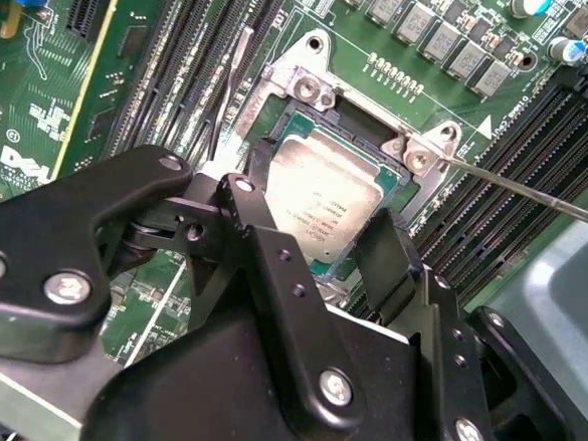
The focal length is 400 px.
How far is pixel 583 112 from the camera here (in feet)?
0.426

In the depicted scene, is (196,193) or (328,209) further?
(328,209)

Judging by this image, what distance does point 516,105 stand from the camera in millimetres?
134

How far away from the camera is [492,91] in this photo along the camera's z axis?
12.6 centimetres

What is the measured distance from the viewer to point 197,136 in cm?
14.4

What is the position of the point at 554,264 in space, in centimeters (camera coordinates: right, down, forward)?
(10.3, 1.7, 15.6)

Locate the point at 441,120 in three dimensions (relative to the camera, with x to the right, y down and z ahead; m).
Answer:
(0.052, -0.035, 0.138)

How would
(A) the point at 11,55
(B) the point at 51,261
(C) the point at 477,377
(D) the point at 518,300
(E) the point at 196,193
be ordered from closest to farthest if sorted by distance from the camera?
1. (B) the point at 51,261
2. (C) the point at 477,377
3. (E) the point at 196,193
4. (A) the point at 11,55
5. (D) the point at 518,300

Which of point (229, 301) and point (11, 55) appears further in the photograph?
point (11, 55)

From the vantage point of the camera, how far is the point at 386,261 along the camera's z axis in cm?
13.5

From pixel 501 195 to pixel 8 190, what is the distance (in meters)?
0.195

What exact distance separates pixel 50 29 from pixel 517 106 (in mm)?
161

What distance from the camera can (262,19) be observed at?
0.415 feet

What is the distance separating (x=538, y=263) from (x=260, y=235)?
128 millimetres

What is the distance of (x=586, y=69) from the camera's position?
117mm

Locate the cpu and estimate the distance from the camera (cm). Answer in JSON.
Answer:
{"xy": [321, 202], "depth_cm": 14.6}

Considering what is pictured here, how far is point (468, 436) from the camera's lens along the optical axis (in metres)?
0.069

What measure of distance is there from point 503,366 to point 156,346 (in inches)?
6.10
